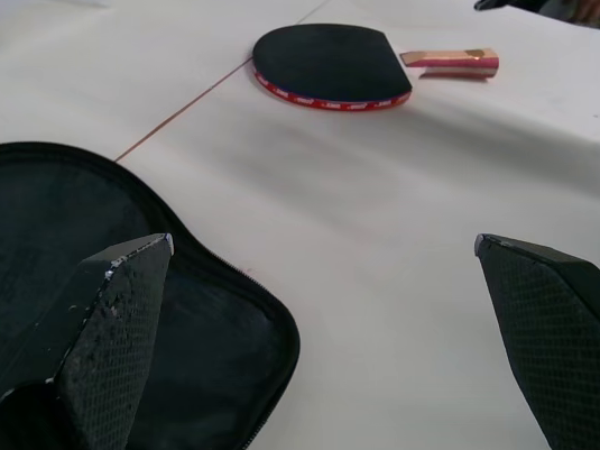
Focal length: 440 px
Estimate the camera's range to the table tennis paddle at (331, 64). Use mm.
About 411 millimetres
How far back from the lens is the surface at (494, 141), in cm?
About 38.2 centimetres
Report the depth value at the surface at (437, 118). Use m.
About 0.395 metres
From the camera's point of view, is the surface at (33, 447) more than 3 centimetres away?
Yes
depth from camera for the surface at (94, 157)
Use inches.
About 11.6 inches
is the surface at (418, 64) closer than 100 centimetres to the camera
Yes
